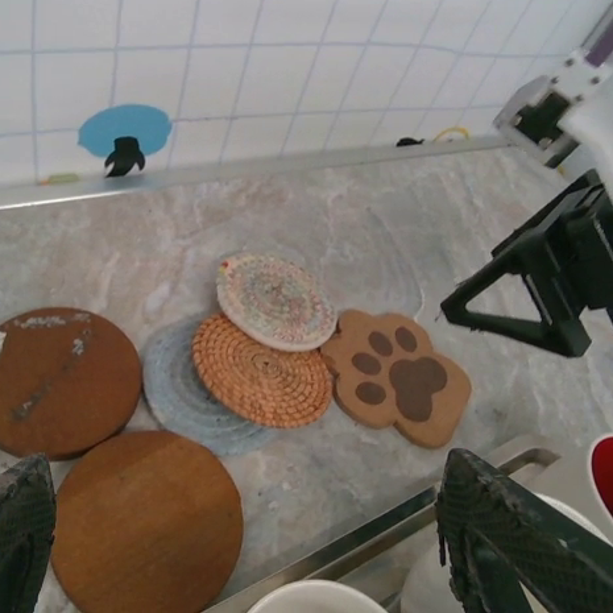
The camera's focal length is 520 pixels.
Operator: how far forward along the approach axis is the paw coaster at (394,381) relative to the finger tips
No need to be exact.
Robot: 258 mm
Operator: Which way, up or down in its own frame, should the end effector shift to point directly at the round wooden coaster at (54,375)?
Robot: Down
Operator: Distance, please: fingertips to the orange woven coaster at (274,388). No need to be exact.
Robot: 263 mm
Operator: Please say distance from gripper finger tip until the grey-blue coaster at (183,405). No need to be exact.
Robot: 257 mm
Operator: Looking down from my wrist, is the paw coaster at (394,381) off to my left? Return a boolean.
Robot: False
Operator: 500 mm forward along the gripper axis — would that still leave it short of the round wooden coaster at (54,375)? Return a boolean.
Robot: False
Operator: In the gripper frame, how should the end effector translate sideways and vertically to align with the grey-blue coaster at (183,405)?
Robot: 40 mm left, then 148 mm down
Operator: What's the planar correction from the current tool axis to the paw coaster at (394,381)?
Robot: 118 mm right, then 166 mm down
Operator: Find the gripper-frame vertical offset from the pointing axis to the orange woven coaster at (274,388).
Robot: 144 mm down
